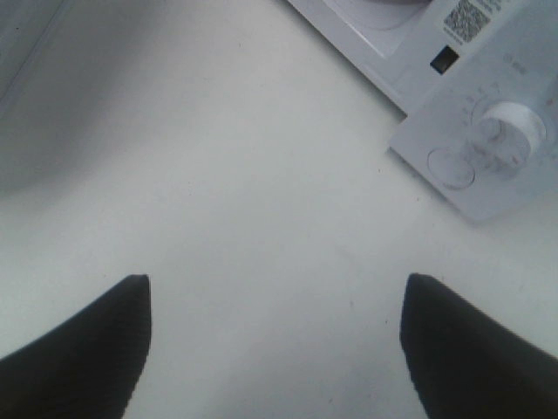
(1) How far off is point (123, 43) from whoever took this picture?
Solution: 35.4 centimeters
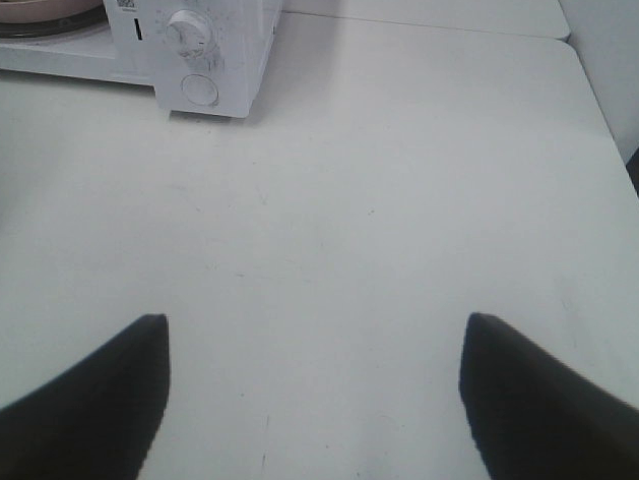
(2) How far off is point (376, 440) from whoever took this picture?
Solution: 34.7 centimeters
